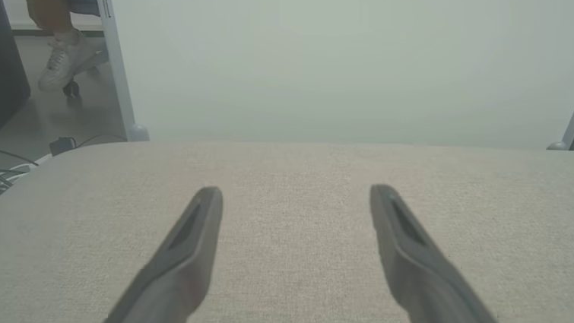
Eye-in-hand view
Tell me the distance between the camera and pixel [551, 273]. -> About 29.2 cm
Relative to the camera, is pixel [427, 214] nearer than pixel [472, 93]? True or false? -> True
Please report the distance between the lens and pixel [560, 280]. -> About 28.7 cm
